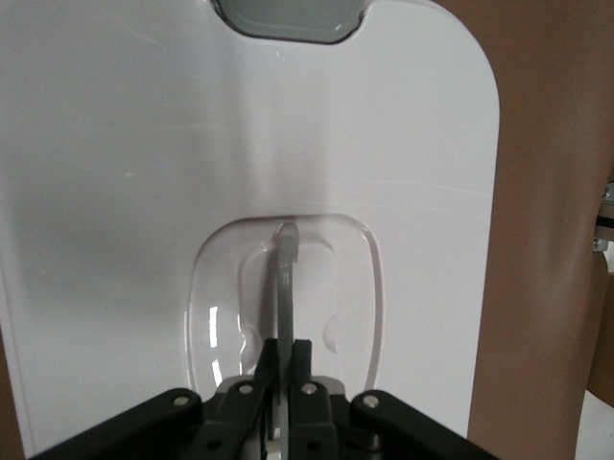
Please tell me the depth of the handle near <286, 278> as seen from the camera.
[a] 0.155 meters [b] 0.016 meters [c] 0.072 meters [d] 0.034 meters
a
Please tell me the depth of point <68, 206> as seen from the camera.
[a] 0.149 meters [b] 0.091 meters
a
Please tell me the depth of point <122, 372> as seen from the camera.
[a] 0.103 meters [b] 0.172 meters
b
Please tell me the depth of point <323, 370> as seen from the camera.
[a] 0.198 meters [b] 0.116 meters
a
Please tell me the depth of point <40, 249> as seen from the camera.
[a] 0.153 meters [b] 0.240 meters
a
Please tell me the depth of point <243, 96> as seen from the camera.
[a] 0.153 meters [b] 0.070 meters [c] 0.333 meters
a
